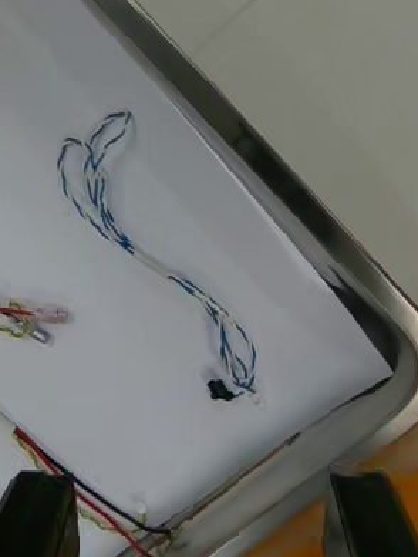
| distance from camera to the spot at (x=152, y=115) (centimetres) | 24.9 |
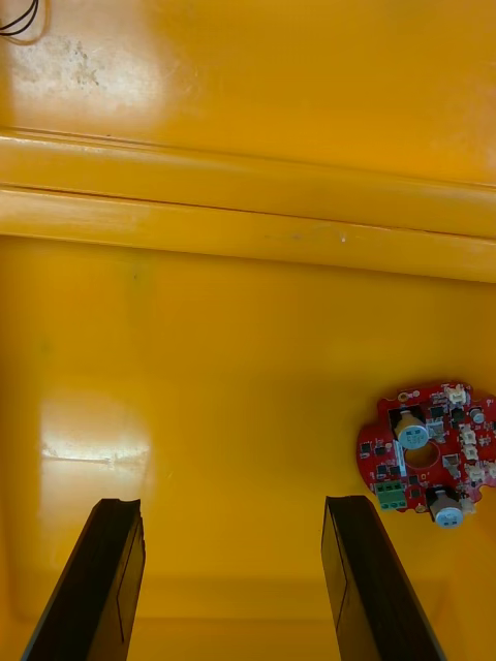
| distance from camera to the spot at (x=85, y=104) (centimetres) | 17.6 |
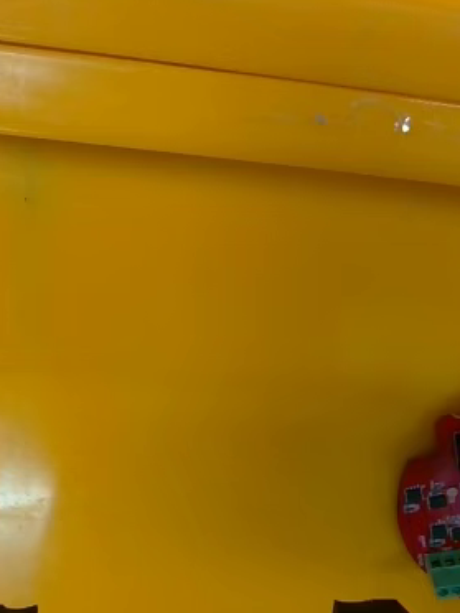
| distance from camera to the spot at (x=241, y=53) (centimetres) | 11.5 |
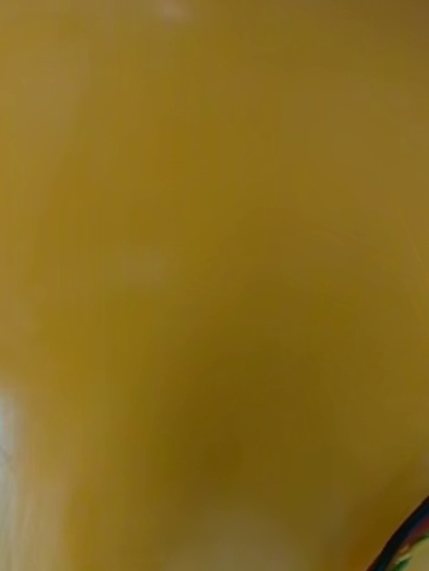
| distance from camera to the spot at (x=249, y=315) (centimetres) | 10.1 |
